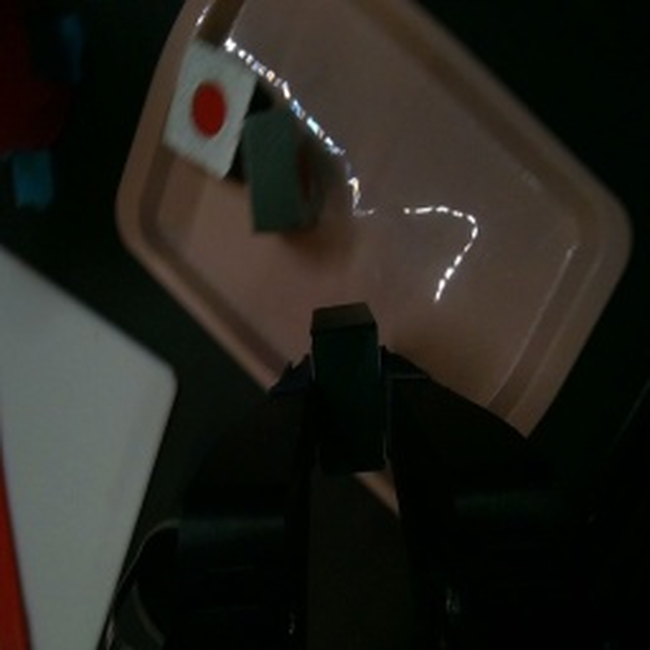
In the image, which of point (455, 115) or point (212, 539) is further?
point (455, 115)

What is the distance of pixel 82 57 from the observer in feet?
0.710

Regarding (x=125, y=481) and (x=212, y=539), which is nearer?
(x=212, y=539)

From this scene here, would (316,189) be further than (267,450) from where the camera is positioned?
Yes

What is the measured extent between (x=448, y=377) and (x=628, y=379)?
85 millimetres

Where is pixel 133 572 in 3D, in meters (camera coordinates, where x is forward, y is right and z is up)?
(0.233, -0.115, -0.109)

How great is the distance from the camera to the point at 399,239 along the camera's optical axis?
0.654ft

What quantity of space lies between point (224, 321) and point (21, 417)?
144mm

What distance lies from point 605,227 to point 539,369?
0.187 feet

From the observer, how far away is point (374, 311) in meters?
0.205

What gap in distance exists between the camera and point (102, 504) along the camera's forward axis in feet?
0.784

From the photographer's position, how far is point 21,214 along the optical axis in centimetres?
23.1

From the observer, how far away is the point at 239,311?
21.5 centimetres

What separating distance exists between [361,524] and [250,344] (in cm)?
9.5

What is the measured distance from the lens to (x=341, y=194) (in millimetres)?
202

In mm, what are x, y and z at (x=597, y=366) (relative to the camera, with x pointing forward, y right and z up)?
(191, 131, -15)

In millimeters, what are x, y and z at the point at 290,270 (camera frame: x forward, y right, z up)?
(209, -19, 22)

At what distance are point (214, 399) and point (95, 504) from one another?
94 mm

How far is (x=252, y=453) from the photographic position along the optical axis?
0.083 meters

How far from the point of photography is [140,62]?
8.31 inches

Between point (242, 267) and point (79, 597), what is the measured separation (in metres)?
0.191
